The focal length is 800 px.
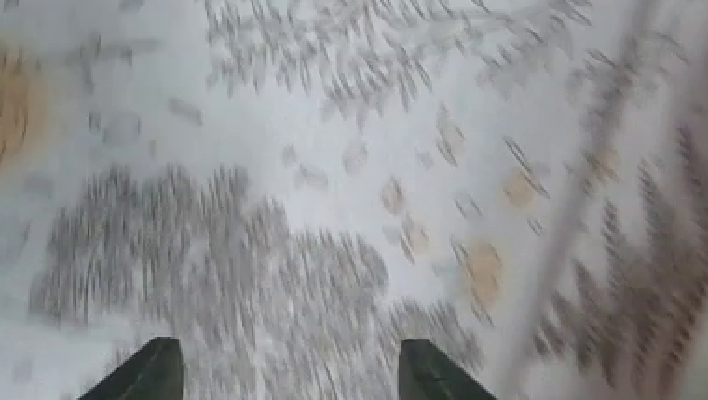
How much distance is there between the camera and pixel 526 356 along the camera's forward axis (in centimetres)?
24.3

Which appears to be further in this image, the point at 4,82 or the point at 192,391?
the point at 192,391

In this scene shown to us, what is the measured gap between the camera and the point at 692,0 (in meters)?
0.255

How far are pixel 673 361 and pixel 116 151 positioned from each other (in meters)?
0.199

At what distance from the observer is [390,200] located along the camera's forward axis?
213 millimetres

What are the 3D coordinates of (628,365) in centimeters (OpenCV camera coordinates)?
(8.9, 5.4, 26.4)

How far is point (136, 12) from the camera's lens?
177mm

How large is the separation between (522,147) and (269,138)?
77 millimetres

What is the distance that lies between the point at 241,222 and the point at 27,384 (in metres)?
0.062

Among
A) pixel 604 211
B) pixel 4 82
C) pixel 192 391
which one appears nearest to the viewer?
pixel 4 82

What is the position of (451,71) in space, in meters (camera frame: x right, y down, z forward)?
(0.026, -0.034, 0.218)

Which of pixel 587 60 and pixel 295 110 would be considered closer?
pixel 295 110

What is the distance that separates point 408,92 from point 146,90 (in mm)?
69

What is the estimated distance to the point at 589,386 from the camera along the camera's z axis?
257 mm

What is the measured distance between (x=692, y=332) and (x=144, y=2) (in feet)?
0.684

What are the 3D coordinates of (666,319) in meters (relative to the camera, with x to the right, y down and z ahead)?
(0.103, 0.040, 0.269)

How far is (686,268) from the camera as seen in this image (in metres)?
0.270

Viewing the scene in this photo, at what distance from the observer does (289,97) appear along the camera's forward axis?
0.196 m

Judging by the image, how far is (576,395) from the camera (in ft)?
0.836

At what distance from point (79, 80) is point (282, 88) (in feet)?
0.157

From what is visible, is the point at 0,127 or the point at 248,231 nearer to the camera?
the point at 0,127

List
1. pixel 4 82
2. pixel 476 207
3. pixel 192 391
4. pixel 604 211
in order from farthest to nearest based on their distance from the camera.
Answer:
pixel 604 211
pixel 476 207
pixel 192 391
pixel 4 82

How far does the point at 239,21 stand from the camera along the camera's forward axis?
188mm
